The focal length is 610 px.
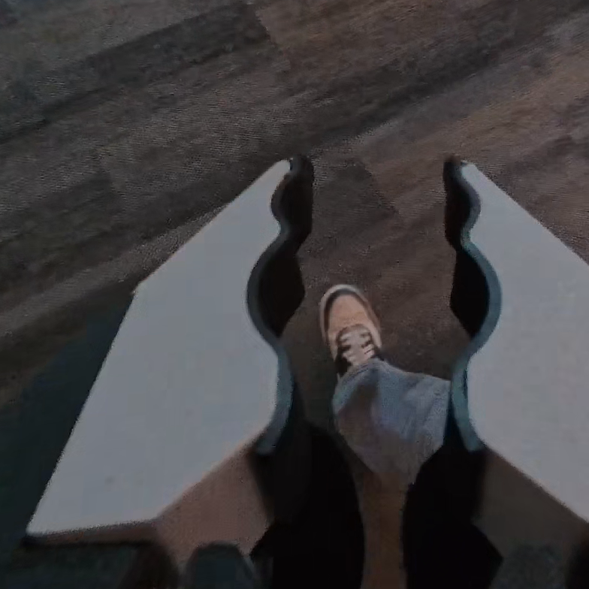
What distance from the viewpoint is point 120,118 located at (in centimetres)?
143.3

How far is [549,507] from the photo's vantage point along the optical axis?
0.212 feet

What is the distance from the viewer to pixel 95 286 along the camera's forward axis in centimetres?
130.5

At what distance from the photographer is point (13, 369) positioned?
4.113 ft

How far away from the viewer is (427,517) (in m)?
0.498

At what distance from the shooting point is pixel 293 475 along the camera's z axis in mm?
79

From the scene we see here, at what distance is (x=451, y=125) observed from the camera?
142.6 cm

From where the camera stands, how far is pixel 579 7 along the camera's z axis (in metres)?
1.553

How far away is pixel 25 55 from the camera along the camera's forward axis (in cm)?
148.8
